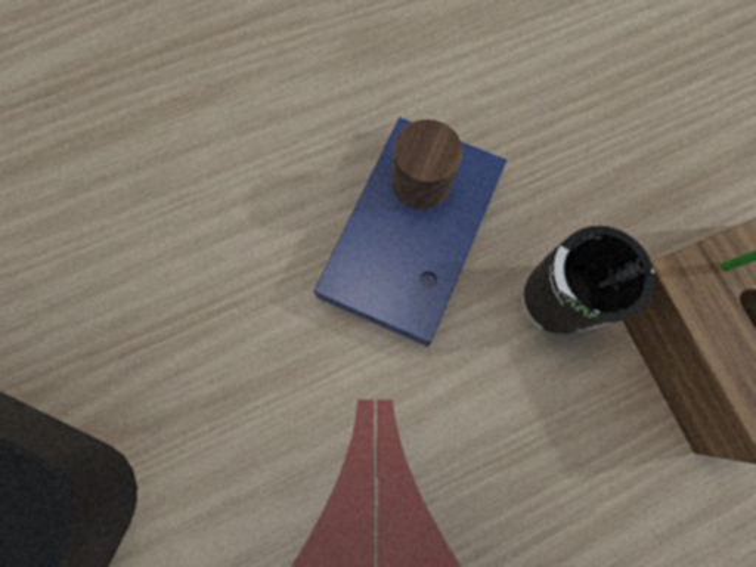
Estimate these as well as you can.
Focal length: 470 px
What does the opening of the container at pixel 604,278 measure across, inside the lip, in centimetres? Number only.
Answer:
3
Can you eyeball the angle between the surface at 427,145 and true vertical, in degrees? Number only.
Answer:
90
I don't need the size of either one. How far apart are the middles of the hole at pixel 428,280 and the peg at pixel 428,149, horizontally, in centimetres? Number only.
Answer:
5
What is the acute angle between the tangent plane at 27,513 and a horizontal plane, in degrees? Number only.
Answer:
0
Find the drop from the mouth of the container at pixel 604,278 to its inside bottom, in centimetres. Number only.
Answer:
4
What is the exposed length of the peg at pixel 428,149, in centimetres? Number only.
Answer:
3
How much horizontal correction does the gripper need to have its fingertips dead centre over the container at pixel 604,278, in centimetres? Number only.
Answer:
10
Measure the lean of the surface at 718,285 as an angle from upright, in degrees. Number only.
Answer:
90
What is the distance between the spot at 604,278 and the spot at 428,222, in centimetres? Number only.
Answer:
8
